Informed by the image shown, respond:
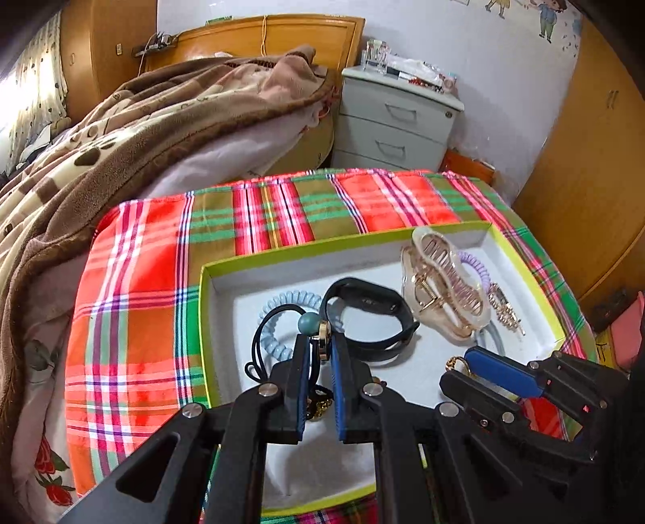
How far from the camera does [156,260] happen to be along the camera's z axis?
17.6cm

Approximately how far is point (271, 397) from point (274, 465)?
76mm

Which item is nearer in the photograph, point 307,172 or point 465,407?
point 465,407

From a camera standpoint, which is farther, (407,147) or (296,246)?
(407,147)

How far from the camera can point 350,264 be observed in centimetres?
19.0

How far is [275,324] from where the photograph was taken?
164mm

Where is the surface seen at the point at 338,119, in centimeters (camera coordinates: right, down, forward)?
(6.7, -53.7, 72.2)

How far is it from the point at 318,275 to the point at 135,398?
0.534ft

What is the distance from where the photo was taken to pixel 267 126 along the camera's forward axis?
442 mm

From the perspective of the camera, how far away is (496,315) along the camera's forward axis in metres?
0.184

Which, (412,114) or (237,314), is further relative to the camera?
(412,114)

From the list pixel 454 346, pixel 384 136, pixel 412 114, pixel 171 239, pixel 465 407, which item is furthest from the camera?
pixel 384 136

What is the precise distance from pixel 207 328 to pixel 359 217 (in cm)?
16.8

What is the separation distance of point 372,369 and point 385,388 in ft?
0.248

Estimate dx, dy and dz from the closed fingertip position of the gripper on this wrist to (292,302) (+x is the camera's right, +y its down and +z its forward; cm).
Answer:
(-1.8, -1.7, 4.1)

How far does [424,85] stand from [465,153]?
16.60 inches

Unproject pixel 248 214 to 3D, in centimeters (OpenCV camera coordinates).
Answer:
(-6.7, -5.9, 22.3)

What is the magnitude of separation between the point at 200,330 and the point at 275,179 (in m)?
0.198

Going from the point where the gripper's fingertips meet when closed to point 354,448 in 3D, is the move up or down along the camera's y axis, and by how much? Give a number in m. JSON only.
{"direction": "down", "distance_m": 0.067}

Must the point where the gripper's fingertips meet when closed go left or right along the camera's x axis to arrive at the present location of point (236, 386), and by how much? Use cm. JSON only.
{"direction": "left", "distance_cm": 5.0}

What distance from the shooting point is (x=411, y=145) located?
71.5 cm

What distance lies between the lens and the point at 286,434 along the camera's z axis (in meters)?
0.067

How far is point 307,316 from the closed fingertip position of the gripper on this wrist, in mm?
15

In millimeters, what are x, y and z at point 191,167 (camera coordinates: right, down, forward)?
(-207, -179, 337)

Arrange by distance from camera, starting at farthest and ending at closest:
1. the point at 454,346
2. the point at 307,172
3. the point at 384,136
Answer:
the point at 384,136 → the point at 307,172 → the point at 454,346

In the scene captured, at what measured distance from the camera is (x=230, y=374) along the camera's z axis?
0.454ft

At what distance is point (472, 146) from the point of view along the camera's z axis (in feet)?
2.831
